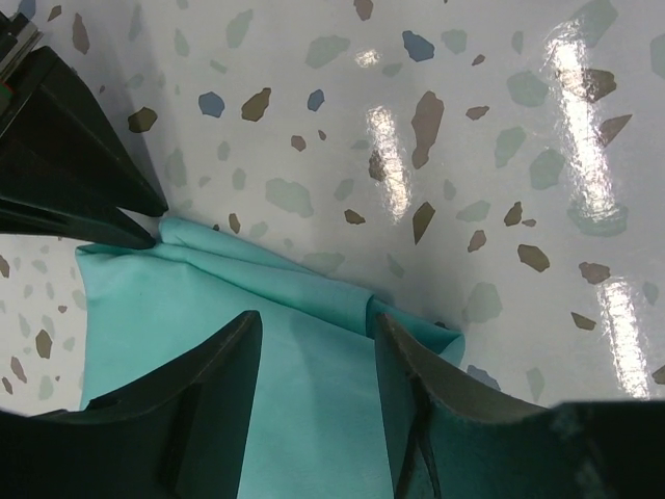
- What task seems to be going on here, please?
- Grippers seem to be handling a piece of cloth on a speckled surface, perhaps to fold or straighten it.
- What's the distance to the flat teal cloth at pixel <312, 415> from the camera position? A rough figure will do.
- 19 centimeters
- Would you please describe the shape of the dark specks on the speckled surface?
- They are irregular, angular chips, like small broken stones.
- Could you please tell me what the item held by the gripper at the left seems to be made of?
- Soft fabric
